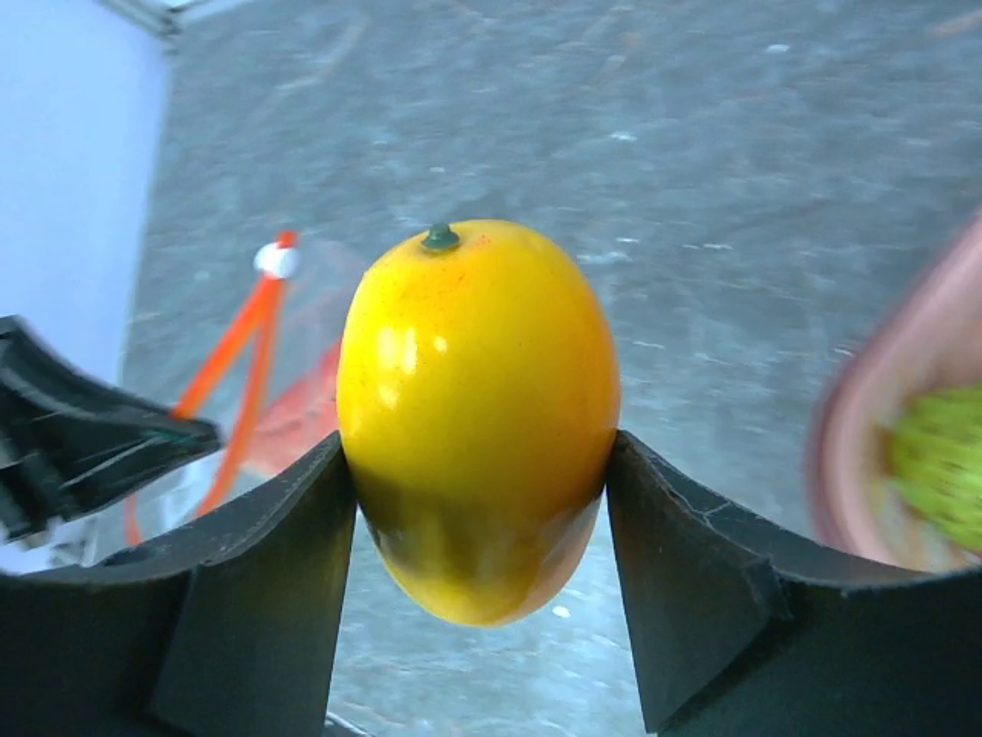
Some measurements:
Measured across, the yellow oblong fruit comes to 6.2 centimeters.
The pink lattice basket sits 33.1 centimeters from the camera.
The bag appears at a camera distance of 57.0 centimeters.
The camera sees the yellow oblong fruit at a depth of 11.4 centimeters.
